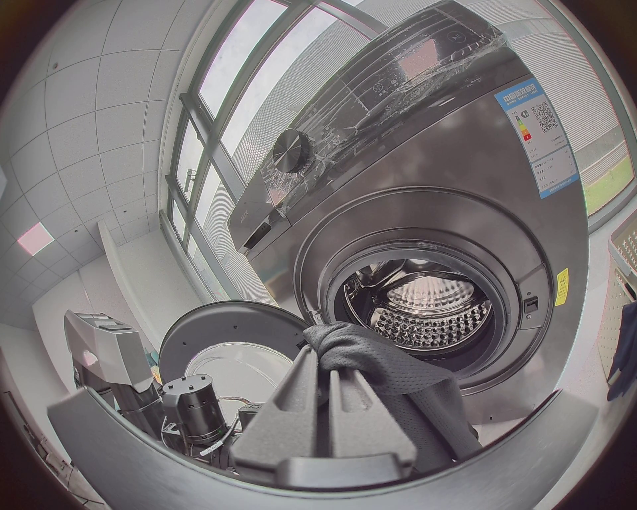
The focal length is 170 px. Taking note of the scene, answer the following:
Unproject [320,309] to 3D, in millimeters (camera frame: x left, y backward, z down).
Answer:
(-4, -366, 120)

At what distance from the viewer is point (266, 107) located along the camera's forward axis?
1.02m

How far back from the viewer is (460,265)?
17.2 centimetres

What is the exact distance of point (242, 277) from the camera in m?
2.22

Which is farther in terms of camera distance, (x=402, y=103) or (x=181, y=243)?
(x=181, y=243)

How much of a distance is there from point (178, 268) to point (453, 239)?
167.79 inches

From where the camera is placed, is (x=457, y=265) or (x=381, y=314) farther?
(x=381, y=314)

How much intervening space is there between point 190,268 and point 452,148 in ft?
13.68

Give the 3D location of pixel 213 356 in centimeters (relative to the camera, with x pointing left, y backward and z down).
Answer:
(22.6, -29.7, 21.7)

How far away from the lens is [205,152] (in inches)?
53.36

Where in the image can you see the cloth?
[372,359]

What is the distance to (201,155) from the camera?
155.8 cm

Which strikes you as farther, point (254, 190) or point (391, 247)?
point (254, 190)

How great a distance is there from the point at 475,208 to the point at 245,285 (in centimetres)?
249.3

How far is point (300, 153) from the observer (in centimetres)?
20.1

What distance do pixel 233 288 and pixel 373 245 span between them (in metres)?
2.74

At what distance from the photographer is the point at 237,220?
36.6 cm

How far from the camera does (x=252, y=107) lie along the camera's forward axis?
1.08 metres
